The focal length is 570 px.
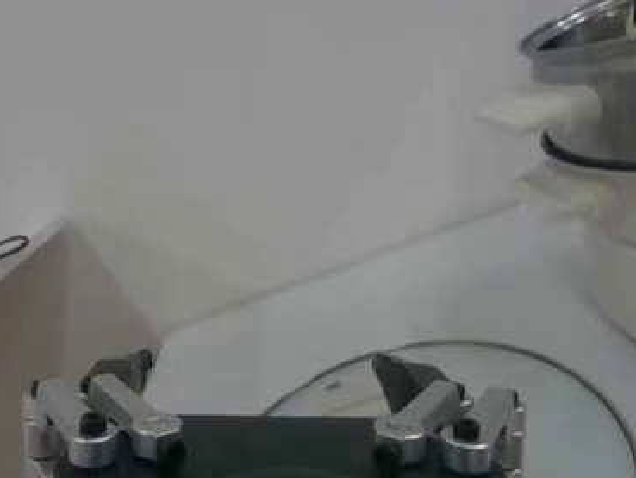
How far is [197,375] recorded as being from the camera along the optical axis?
626 millimetres

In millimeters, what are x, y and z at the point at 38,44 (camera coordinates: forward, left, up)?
(645, 340, 237)

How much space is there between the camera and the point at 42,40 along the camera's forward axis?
25.37 inches

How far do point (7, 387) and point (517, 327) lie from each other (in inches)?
27.65

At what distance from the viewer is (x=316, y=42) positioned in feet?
2.141

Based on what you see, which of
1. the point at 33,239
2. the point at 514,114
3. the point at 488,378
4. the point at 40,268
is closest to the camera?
the point at 514,114

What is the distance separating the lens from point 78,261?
734 millimetres

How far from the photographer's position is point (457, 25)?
0.650 metres

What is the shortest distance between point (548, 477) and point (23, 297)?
0.675 metres

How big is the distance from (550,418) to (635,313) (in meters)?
0.089

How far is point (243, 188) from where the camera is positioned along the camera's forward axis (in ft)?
2.314

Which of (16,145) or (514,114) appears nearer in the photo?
(514,114)

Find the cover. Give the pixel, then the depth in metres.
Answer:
[552,421], 0.388 metres

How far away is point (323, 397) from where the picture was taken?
503mm

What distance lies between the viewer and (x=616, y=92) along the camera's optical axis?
13.06 inches

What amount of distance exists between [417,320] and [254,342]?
192 millimetres

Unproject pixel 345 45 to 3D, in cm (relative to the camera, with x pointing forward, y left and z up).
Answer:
(65.4, -3.0, 22.1)

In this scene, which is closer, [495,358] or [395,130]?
[495,358]
